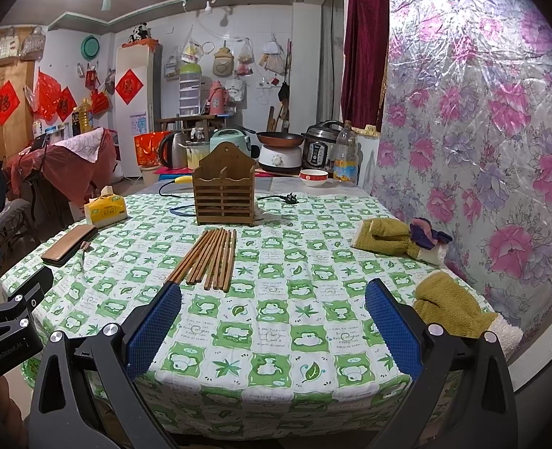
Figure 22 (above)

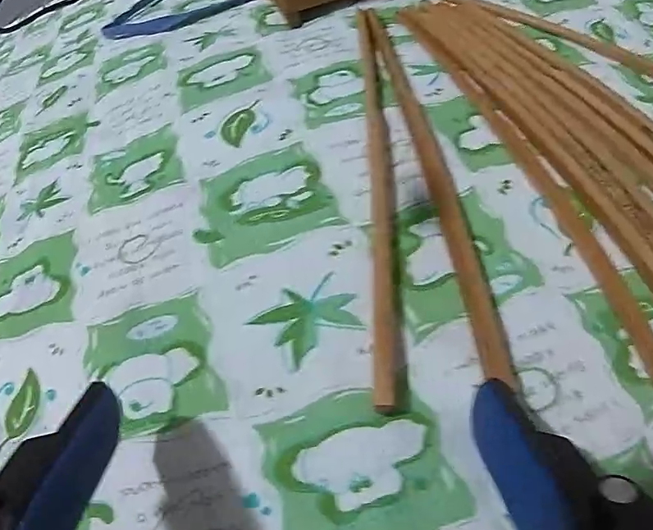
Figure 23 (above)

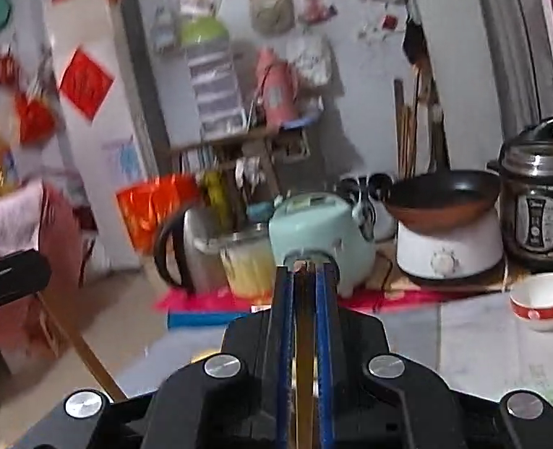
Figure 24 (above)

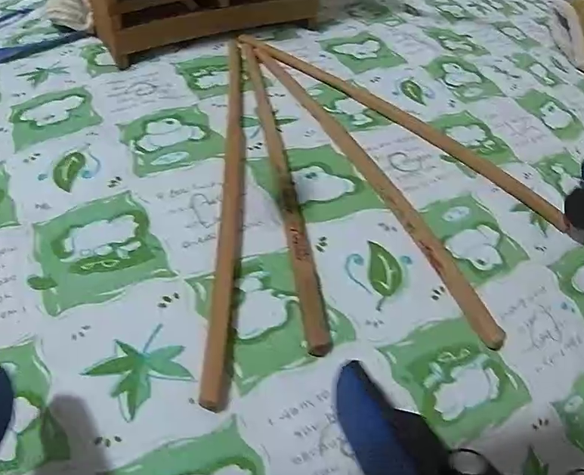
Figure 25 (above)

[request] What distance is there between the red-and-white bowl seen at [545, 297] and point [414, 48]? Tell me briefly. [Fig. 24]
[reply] Looks like 184.4 cm.
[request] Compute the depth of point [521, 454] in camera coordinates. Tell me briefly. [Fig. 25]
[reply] The camera is 12.8 cm from point [521, 454].
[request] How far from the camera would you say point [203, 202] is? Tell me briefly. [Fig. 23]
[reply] Roughly 18.0 cm.
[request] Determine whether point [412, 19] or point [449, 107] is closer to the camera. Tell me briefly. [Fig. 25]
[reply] Point [449, 107], I think.
